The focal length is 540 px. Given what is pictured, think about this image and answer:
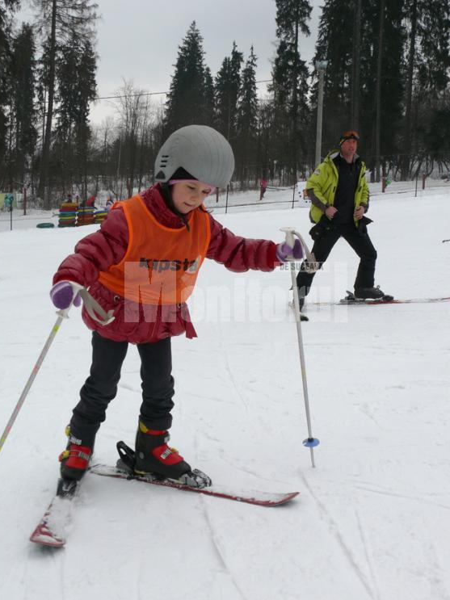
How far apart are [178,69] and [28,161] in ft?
49.8

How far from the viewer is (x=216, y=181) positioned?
225 centimetres

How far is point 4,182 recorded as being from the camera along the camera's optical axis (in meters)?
35.2

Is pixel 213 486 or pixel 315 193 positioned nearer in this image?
pixel 213 486

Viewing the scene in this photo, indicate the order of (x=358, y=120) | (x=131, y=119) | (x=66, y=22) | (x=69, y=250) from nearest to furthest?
1. (x=69, y=250)
2. (x=66, y=22)
3. (x=358, y=120)
4. (x=131, y=119)

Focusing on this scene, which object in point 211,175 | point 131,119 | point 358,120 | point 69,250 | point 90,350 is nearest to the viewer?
point 211,175

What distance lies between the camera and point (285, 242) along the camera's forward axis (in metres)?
2.63

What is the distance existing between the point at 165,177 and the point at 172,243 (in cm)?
29

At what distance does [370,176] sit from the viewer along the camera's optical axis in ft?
104

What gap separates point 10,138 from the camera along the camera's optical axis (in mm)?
35956

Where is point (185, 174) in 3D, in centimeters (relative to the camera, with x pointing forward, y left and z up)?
(226, 17, 53)

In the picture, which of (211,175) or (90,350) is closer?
(211,175)

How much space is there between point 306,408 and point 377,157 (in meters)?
29.7

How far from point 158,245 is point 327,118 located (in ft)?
121

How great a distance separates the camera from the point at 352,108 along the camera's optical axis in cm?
2895

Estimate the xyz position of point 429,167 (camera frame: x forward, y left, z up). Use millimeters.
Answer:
(41279, -15826, 10264)

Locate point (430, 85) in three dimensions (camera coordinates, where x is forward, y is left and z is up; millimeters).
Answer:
(31216, -12040, 12614)

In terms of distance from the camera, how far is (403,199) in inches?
835

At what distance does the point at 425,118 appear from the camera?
36.7 meters

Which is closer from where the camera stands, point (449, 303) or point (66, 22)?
point (449, 303)

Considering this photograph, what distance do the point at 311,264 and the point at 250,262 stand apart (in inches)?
19.4

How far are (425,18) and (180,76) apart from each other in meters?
21.1

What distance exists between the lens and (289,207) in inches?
927
